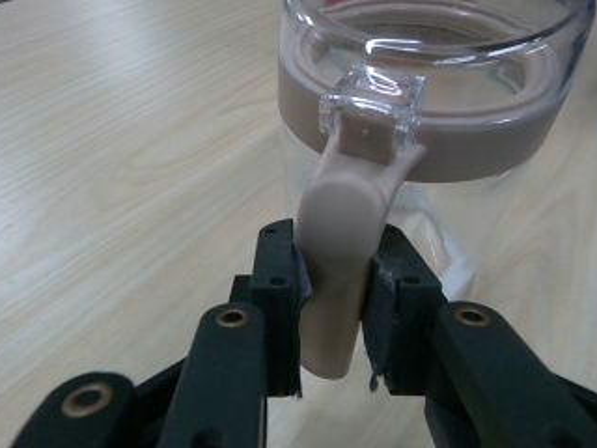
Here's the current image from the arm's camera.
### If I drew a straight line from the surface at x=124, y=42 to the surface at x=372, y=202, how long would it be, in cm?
It comes to 33.5 centimetres.

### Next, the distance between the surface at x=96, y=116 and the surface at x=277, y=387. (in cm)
approx 24.3 centimetres

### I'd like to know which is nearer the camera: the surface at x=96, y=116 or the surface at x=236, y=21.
the surface at x=96, y=116

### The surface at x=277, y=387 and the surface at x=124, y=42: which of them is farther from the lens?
The surface at x=124, y=42 is farther.

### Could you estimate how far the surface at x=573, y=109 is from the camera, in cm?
The camera is 26.5 centimetres from the surface at x=573, y=109.

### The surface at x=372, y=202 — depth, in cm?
The surface at x=372, y=202 sits about 8.3 centimetres away.

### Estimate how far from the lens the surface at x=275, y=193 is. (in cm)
About 21.1 centimetres from the camera.

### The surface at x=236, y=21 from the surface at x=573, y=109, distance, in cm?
I get 28.0 centimetres.

